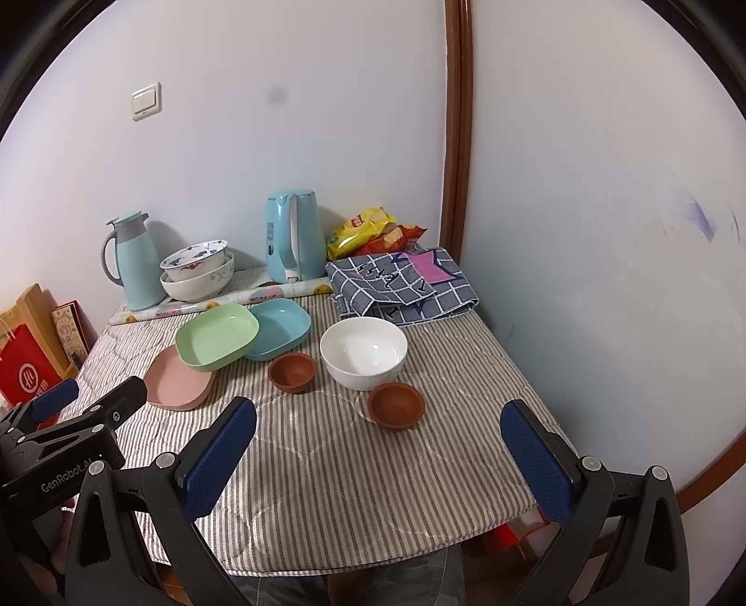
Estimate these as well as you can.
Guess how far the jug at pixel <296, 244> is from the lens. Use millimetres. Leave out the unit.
576
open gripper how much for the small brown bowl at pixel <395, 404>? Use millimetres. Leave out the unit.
73
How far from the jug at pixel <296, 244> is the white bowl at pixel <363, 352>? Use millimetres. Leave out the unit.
290
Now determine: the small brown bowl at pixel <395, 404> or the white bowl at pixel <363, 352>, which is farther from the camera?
white bowl
